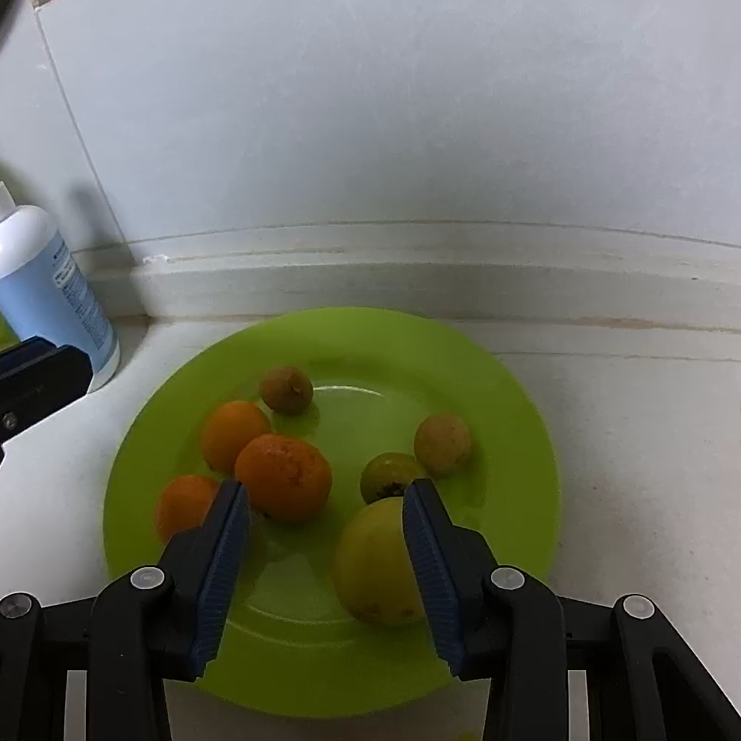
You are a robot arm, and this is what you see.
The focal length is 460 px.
- So if the green plate at (292, 650) were to go to where the orange fruit at (283, 474) is, what's that move in the camera's left/right, up/down and forward/back?
- 0.4 centimetres to the left; 6.9 centimetres up; 3.0 centimetres forward
- Is the orange fruit at (283, 474) narrow enough for a parallel gripper with a 10 centimetres stroke? (Y/N)
- Y
